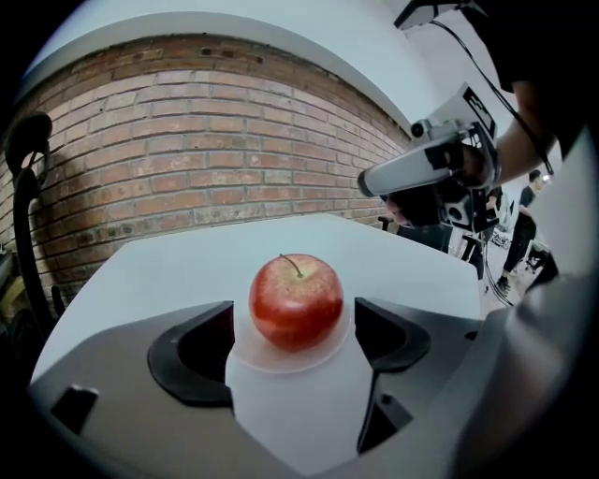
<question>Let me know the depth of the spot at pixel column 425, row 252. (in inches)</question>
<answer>about 11.4 in</answer>
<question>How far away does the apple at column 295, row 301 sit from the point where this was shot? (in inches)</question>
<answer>about 3.2 in</answer>
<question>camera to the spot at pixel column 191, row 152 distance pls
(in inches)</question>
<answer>about 12.3 in</answer>
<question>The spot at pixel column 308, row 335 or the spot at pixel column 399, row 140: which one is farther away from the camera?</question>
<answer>the spot at pixel column 399, row 140</answer>
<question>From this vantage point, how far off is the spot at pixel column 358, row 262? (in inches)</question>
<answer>about 10.2 in</answer>
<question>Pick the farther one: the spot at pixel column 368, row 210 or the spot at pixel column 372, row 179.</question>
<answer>the spot at pixel column 368, row 210</answer>
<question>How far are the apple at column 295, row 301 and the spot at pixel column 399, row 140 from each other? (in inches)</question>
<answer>about 55.5 in</answer>
